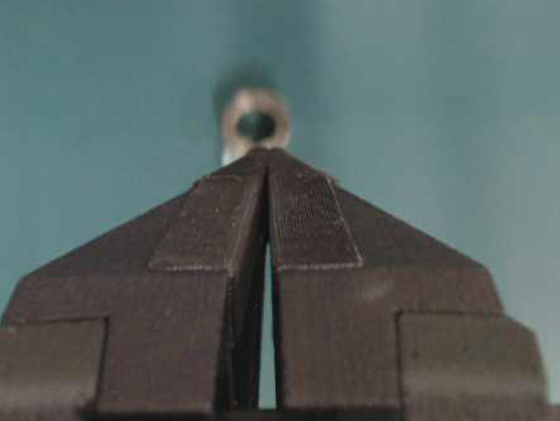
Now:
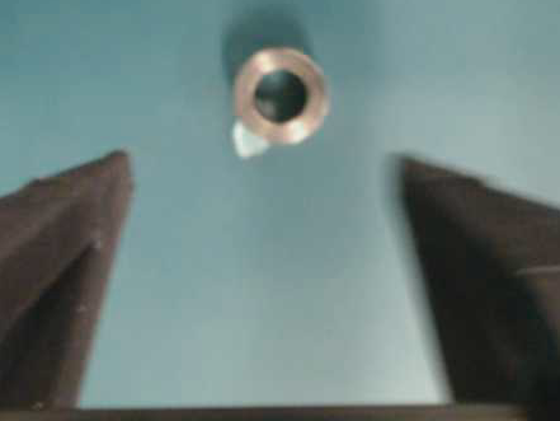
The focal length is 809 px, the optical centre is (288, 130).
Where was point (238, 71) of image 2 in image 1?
[223, 112]
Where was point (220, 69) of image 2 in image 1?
[211, 111]
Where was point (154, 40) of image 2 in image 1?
[163, 91]
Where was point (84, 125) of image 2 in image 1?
[111, 155]
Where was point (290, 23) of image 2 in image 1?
[261, 77]
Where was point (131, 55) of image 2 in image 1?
[146, 103]
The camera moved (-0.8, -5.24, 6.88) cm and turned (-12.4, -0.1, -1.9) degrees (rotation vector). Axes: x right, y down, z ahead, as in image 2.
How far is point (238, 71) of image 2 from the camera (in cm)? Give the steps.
Match in image 1: (223, 112)
Lens distortion: small
Without the rotation = (223, 112) rotated by (12.4, 0.1, 1.9) degrees = (226, -69)
Disparity in y = -69 − 71 = -140 px
Pixels from centre = -69 − 130 = -199 px
Depth = (focal length × move down − pixels from centre × move ahead) / disparity = (809 × (-5.24) − (-199) × 6.88) / (-140) = (-4239.16 − (-1369.12)) / (-140) = -2870.04 / (-140) = 20.5 cm
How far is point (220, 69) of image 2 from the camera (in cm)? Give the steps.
Match in image 1: (211, 111)
Lens distortion: small
Without the rotation = (211, 111) rotated by (12.4, 0.1, 1.9) degrees = (214, -70)
Disparity in y = -70 − 69 = -139 px
Pixels from centre = -70 − 130 = -200 px
Depth = (focal length × move down − pixels from centre × move ahead) / disparity = (809 × (-5.24) − (-200) × 6.88) / (-139) = (-4239.16 − (-1376)) / (-139) = -2863.16 / (-139) = 20.6 cm
